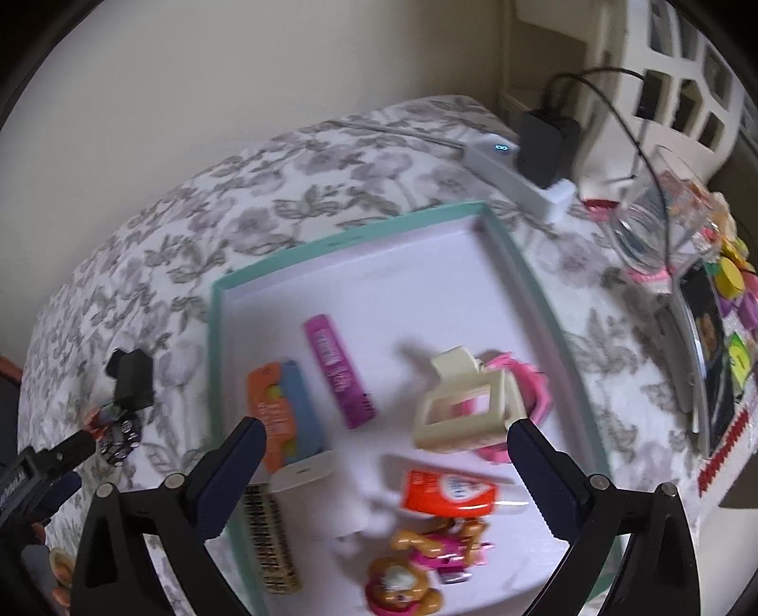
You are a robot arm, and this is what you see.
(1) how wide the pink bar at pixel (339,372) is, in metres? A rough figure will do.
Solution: Approximately 0.02m
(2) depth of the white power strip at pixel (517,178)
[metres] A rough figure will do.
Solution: Approximately 0.22m
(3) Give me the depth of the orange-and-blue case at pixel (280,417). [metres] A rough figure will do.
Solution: Approximately 0.16m
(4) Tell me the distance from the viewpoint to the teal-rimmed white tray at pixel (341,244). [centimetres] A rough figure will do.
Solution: Approximately 21cm
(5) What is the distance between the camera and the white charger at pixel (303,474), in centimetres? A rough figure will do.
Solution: Approximately 13cm
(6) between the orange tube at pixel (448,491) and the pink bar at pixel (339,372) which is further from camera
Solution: The pink bar
